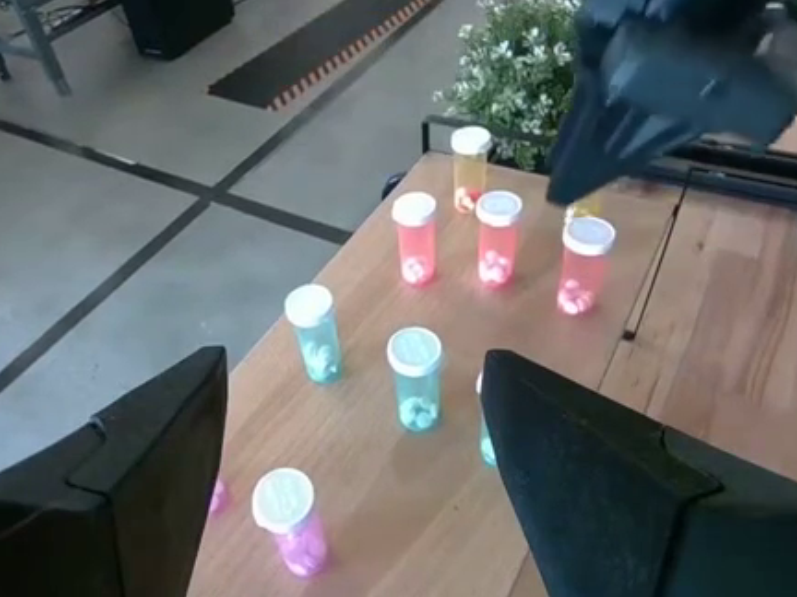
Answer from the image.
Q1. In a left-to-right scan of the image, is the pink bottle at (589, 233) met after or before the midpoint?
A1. after

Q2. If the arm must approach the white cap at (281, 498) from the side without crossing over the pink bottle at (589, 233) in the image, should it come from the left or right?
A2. left

